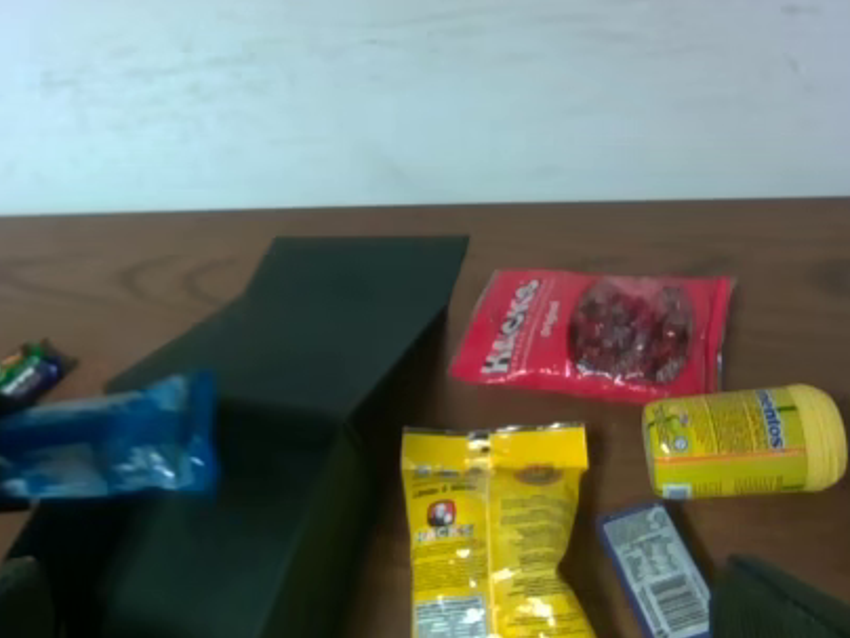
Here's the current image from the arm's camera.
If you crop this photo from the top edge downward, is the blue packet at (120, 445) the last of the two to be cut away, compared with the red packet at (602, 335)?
Yes.
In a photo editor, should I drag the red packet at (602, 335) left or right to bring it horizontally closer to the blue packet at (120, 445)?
Left.
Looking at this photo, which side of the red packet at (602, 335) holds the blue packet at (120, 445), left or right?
Left.
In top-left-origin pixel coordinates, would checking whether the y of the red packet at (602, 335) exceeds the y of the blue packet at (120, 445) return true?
No.
